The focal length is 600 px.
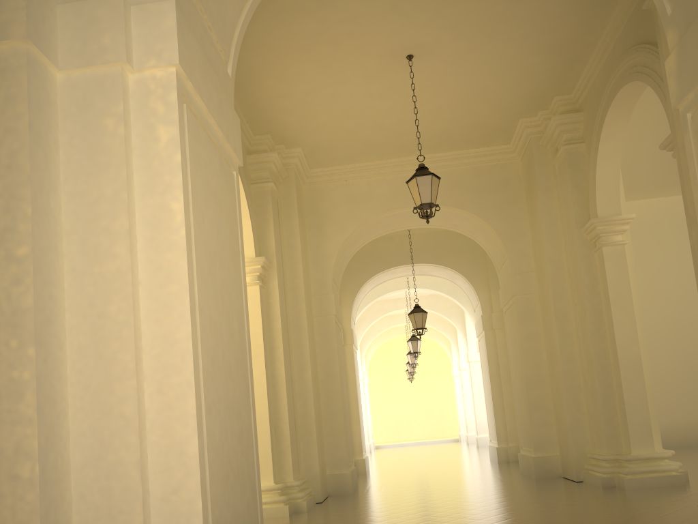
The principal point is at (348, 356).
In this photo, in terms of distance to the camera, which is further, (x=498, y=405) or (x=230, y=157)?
(x=498, y=405)

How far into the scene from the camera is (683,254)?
16.0 metres

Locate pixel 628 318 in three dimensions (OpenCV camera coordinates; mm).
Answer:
(4433, -609, 9481)

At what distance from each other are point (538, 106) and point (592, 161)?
1642 millimetres

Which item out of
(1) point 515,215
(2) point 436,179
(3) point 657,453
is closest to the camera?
(2) point 436,179

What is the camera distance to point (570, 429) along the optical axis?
1045cm

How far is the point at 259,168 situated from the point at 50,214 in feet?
25.1

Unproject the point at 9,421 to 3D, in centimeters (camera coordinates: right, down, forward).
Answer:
(-176, 33, 309)

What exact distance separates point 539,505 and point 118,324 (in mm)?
6605

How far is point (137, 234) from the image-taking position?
11.7ft

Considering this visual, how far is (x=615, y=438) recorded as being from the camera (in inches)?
379

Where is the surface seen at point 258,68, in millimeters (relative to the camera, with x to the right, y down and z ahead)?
(-1329, -4213, 8718)

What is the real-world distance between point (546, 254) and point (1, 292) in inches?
375

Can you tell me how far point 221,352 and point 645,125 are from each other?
446 inches

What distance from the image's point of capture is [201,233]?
3.85m

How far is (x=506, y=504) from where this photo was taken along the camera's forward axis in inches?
336

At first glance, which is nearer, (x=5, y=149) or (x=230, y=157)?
(x=5, y=149)

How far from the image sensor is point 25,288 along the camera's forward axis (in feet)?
10.4

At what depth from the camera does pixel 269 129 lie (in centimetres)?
1051

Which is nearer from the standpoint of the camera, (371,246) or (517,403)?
(517,403)

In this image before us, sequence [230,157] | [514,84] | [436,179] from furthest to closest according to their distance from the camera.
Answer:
[514,84]
[436,179]
[230,157]

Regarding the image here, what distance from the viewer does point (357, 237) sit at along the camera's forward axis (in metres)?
12.8

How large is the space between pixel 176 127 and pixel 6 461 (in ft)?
6.98
